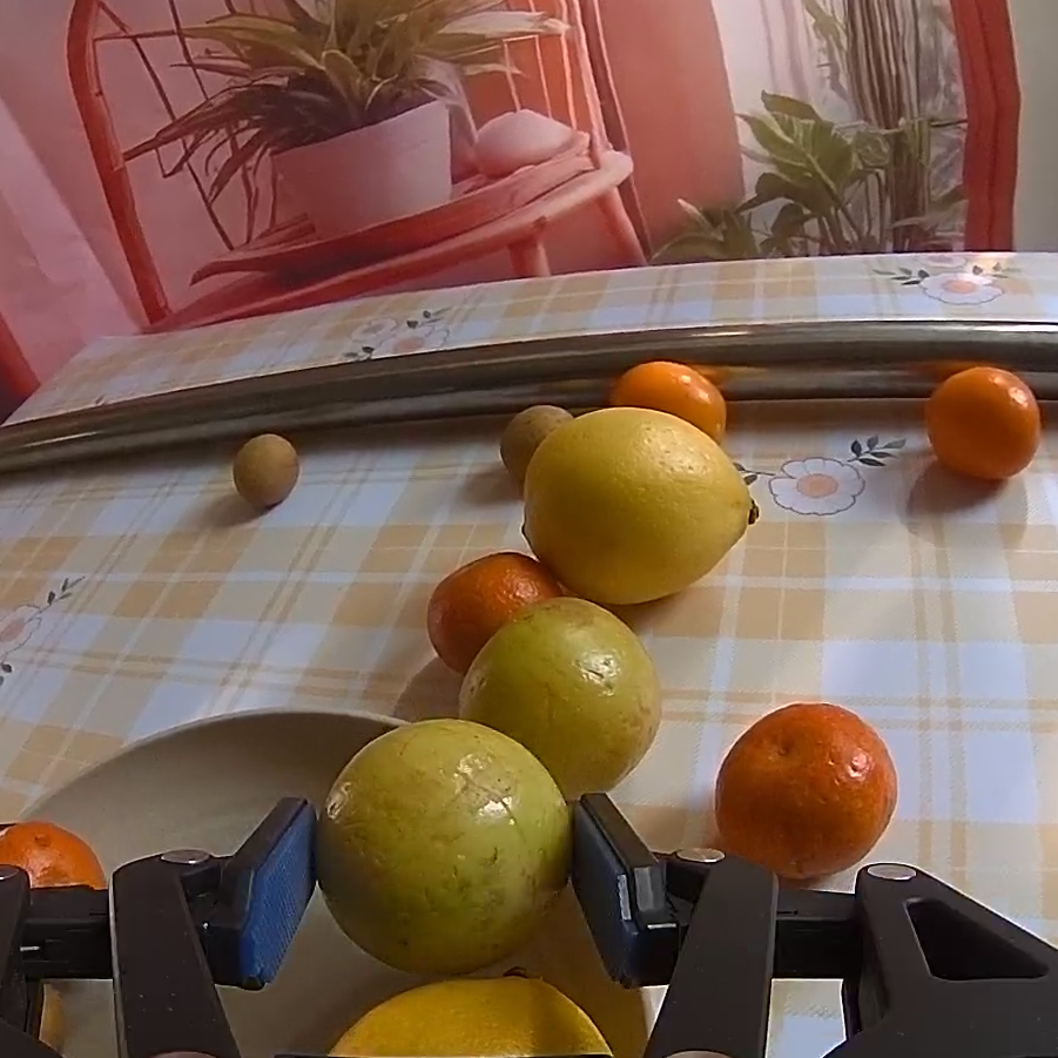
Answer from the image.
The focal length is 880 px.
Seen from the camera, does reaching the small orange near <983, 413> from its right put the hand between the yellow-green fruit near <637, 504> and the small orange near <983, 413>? no
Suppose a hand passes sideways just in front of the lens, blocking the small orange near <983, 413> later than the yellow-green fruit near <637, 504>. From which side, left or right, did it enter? left
